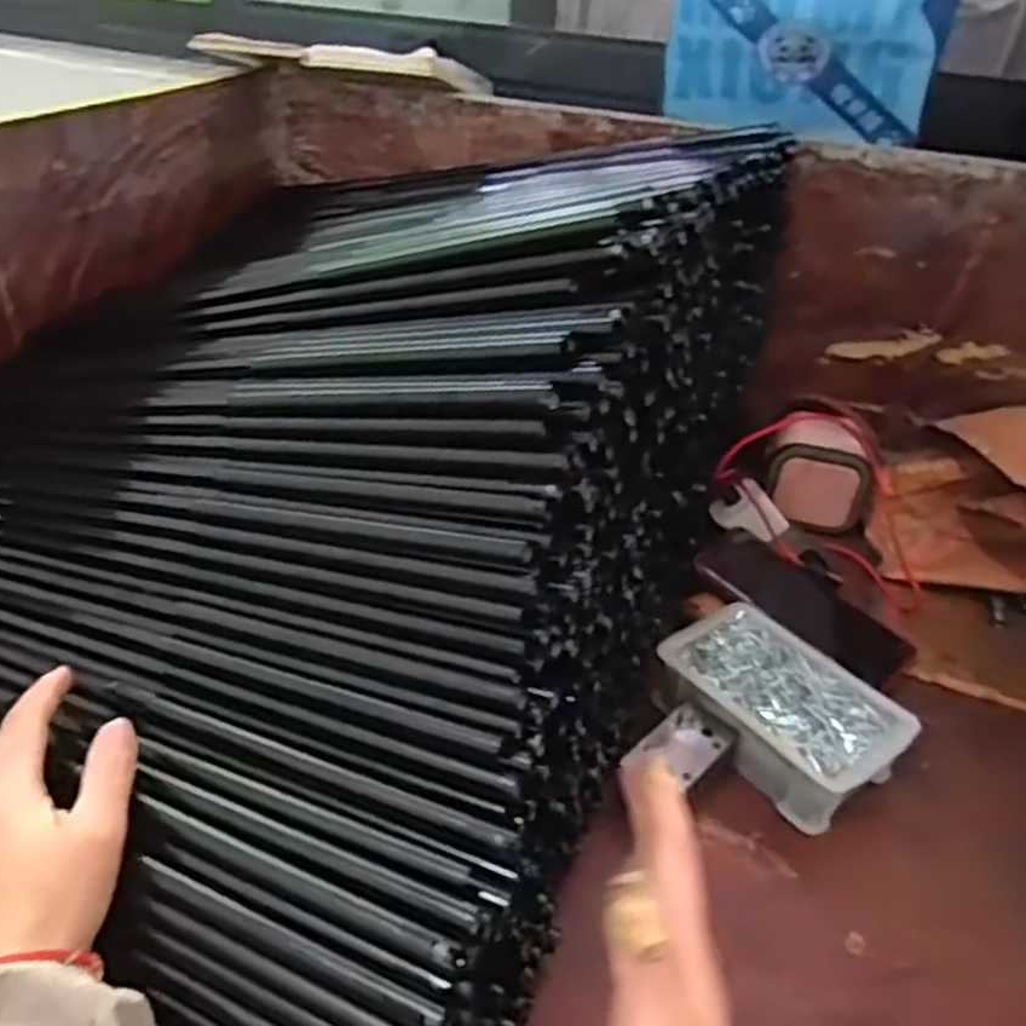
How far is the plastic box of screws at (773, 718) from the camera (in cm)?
57.5
